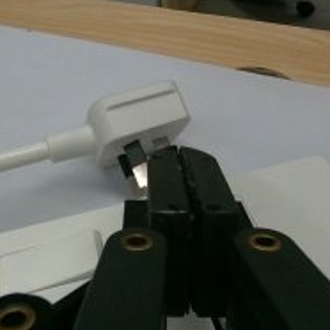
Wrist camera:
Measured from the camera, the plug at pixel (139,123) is 13.5 cm away.
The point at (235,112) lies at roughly 18.6 cm from the camera.
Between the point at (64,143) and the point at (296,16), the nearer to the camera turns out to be the point at (64,143).
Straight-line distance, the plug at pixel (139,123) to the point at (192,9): 160.8 cm.
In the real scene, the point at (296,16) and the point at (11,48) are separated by 152.2 cm, point to point.
